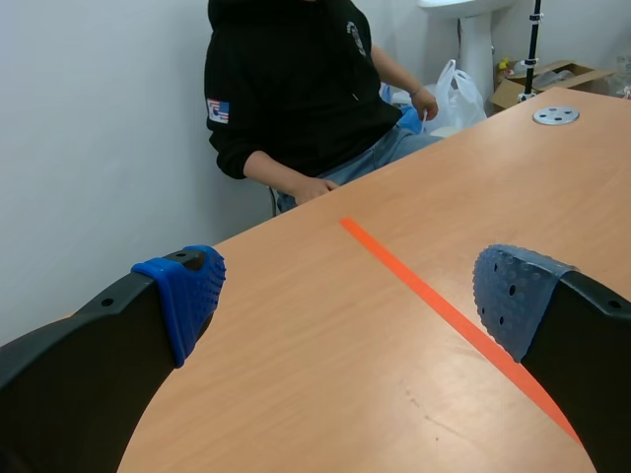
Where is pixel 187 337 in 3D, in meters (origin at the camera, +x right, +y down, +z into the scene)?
(-0.036, 0.025, 0.105)

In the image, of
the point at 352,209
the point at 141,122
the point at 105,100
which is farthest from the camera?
the point at 141,122

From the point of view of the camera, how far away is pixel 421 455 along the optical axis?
12.79 inches

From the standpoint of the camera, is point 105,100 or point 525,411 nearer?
point 525,411

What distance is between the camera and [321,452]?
0.345 metres

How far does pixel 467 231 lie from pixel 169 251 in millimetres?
762

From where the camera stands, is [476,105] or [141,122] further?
[476,105]

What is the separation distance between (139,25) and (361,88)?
1.709 ft

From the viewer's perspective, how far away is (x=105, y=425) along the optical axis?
0.254 feet

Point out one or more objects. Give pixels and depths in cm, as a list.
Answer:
- wooden table (324,373): 40.7 cm

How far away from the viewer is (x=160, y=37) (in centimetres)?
85.9

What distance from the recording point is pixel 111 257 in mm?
891

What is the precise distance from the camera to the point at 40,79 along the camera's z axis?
2.334ft

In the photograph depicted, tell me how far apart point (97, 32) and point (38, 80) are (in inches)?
5.94

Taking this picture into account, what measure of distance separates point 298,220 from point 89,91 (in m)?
0.525

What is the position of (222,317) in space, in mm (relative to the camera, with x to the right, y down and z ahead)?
(-126, 97, 506)

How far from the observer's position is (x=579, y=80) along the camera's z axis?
181.5cm

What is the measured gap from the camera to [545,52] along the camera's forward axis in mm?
2119
